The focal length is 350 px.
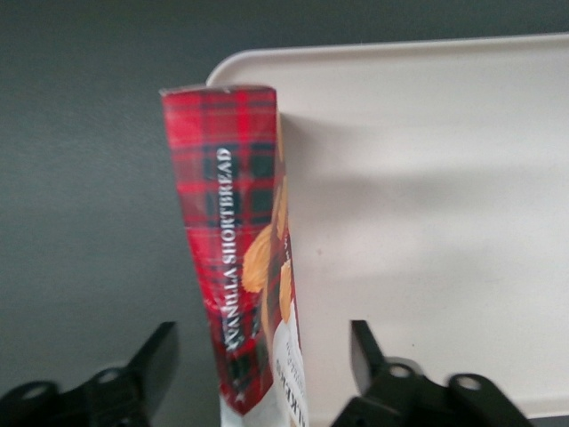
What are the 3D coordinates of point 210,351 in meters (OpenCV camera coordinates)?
(-0.055, 0.096, 0.246)

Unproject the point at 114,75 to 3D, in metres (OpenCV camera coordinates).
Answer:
(-0.107, -0.089, 0.212)

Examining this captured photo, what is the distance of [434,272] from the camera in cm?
24.3

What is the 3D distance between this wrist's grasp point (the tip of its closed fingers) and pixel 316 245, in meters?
0.086

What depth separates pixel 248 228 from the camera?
10.9cm

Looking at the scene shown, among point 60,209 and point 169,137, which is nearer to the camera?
point 169,137

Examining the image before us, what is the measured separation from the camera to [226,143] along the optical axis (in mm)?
102

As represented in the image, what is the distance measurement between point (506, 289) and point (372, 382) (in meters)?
0.196

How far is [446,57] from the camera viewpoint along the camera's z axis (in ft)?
0.721

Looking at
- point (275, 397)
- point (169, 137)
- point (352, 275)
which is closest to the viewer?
point (169, 137)

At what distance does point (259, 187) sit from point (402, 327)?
190 millimetres

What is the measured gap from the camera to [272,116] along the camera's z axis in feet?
0.341

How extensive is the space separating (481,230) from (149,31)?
25.4cm

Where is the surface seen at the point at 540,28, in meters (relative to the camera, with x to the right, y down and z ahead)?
(0.163, -0.122, 0.220)

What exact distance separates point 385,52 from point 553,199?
156 millimetres

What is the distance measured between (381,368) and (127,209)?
0.185 metres

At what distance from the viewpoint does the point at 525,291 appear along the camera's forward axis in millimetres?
249

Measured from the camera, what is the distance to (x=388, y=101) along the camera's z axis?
0.730ft

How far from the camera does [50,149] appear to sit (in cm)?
21.7

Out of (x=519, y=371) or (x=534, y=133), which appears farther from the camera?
(x=519, y=371)

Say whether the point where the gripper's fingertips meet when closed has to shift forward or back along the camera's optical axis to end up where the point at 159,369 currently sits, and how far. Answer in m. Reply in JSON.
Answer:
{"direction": "back", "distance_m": 0.034}

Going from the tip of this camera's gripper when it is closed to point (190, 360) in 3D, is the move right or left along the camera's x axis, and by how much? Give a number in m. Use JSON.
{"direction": "left", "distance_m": 0.057}

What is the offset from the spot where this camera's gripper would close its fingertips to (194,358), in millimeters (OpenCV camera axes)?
(-54, 48, 81)

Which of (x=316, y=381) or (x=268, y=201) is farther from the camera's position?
(x=316, y=381)

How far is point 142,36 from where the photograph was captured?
209 millimetres

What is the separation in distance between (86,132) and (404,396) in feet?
0.741

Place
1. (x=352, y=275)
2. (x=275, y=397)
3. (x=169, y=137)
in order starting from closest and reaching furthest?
(x=169, y=137)
(x=275, y=397)
(x=352, y=275)
